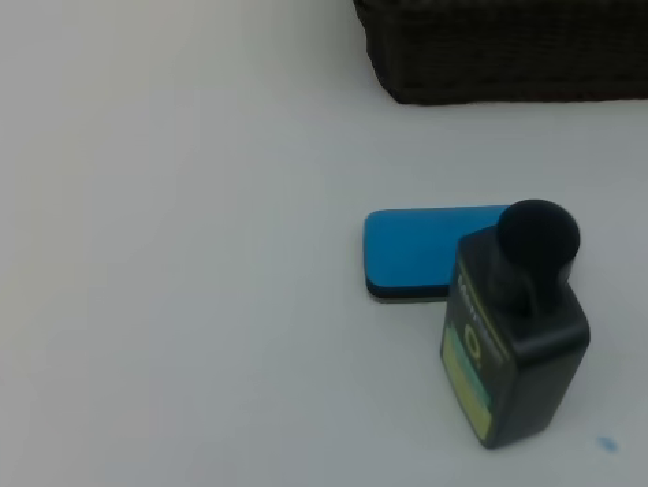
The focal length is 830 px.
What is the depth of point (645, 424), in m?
0.419
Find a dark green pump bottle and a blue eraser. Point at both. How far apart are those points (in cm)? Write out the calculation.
Dark green pump bottle: pixel (516, 335), depth ≈ 32.1 cm
Blue eraser: pixel (409, 245), depth ≈ 43.9 cm
Gap across the image ≈ 6.4 cm
Depth gap = 43.9 - 32.1 = 11.8 cm
Total distance = √(gap across the image² + depth gap²) = √(6.4² + 11.8²) = 13.4 cm
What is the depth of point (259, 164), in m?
0.478
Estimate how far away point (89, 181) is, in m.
0.464
